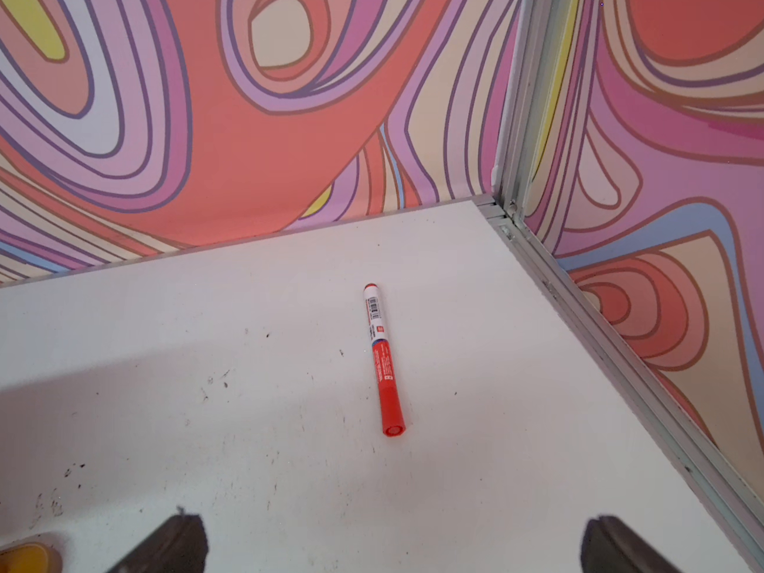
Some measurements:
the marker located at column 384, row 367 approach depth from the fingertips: 20.4 centimeters.
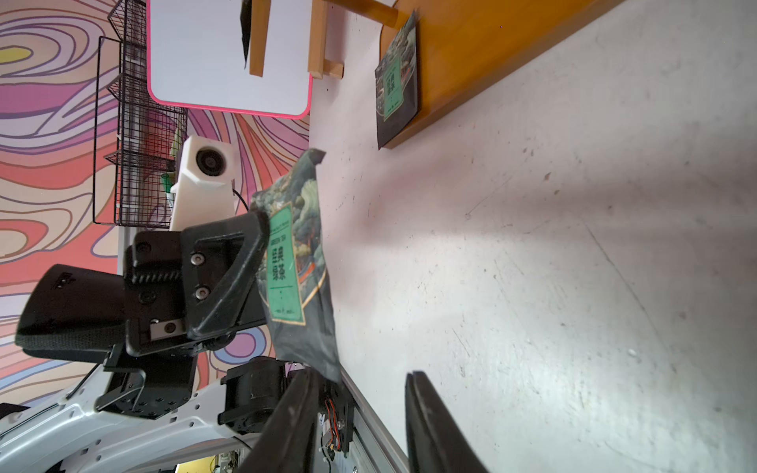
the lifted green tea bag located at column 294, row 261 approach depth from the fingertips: 3.9 centimeters.
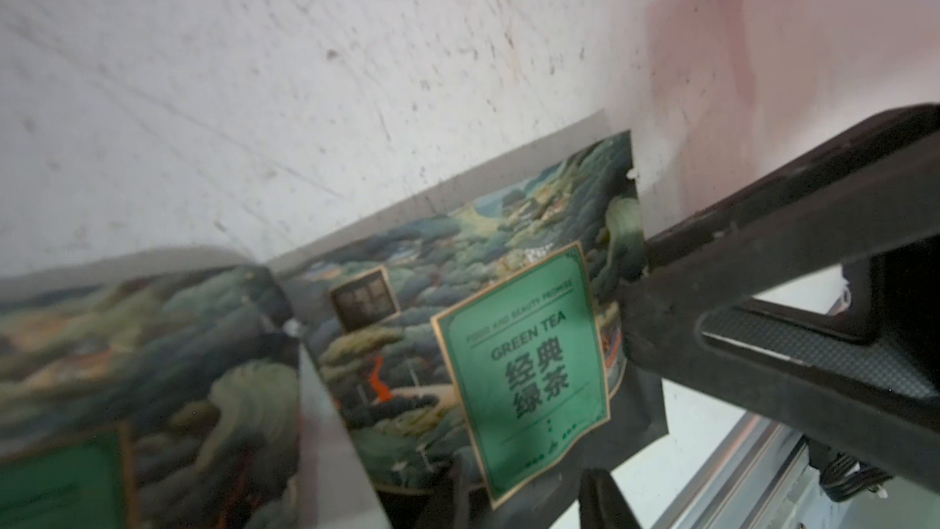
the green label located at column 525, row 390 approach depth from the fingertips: 1.4 centimeters.
